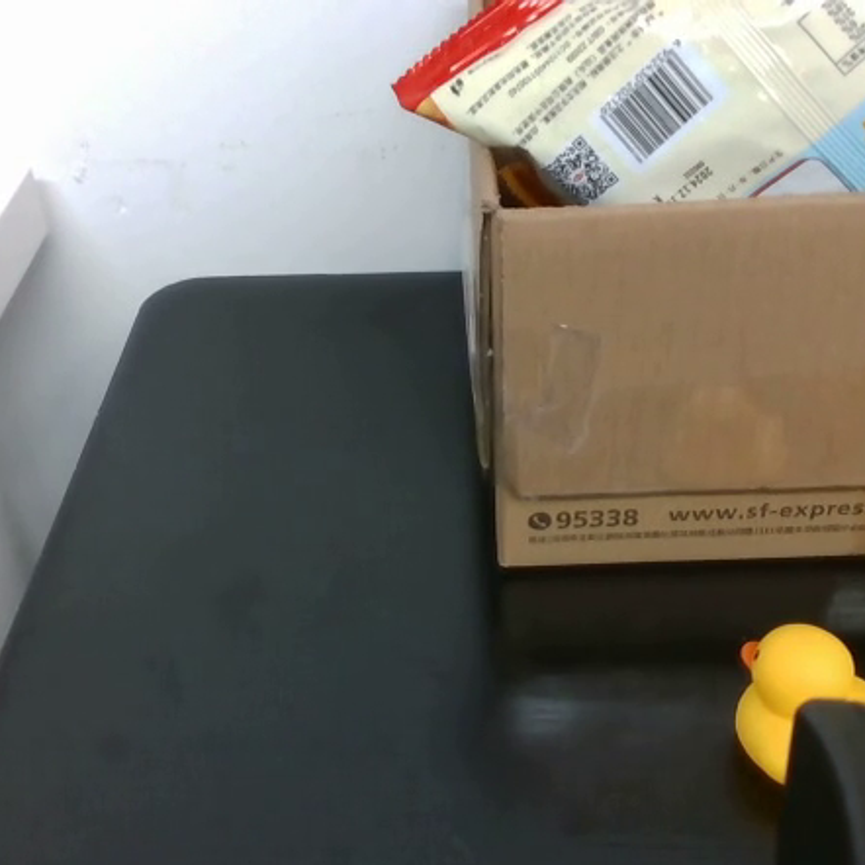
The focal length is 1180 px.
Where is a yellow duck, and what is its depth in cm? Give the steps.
Location: (801, 664)
Opposite edges: (737, 729), (852, 662)
Size in pixels = √((852 − 737)² + (729 − 662)²) = 133 px
Actual size ≈ 4.0 cm
Distance from the camera = focal length × actual size ÷ size in pixels = 1180 × 4.0 ÷ 133 = 35.5 cm
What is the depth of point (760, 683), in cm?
36.0
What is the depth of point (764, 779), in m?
0.363
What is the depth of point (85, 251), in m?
0.681
